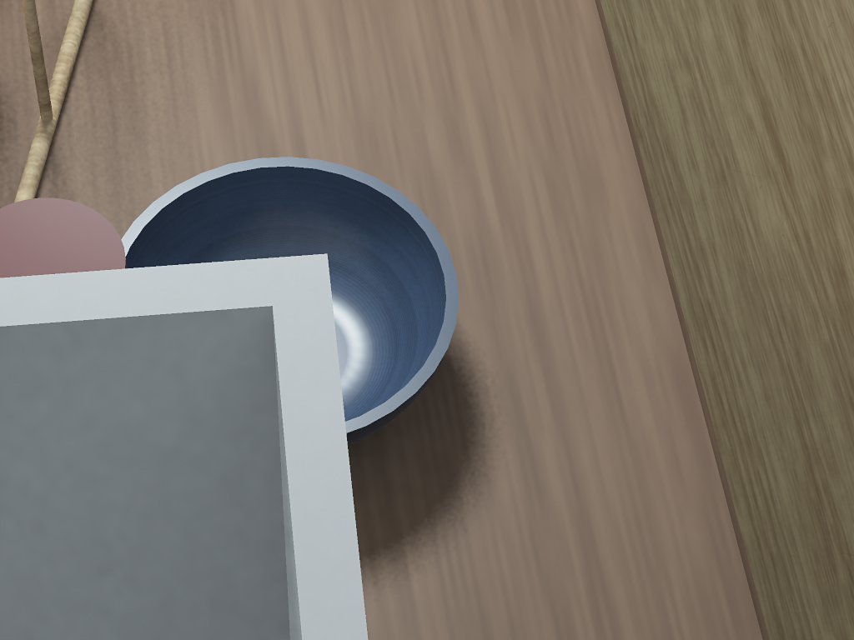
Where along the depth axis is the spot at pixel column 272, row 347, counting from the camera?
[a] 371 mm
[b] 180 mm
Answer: [a] 371 mm
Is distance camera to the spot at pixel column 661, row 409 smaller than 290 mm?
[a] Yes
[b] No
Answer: [b] No
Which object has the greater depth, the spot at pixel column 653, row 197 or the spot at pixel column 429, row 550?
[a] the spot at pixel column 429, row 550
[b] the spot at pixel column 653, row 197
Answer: [b] the spot at pixel column 653, row 197
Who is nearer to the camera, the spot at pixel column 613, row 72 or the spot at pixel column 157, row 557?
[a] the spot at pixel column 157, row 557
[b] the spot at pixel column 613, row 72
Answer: [a] the spot at pixel column 157, row 557
